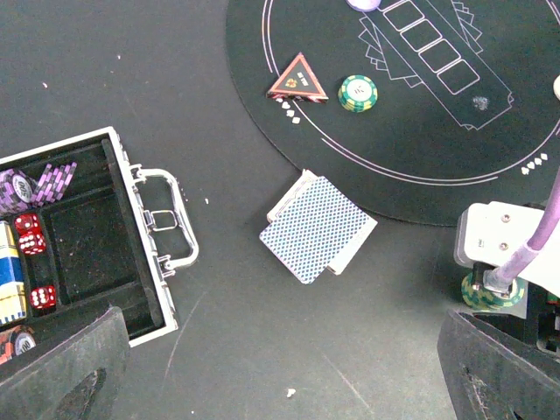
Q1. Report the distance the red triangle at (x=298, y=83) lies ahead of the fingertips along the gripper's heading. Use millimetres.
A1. It's 339 millimetres.

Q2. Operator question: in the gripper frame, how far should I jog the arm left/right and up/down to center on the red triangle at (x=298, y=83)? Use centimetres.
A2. Move the gripper 1.5 centimetres to the right and 3.6 centimetres up.

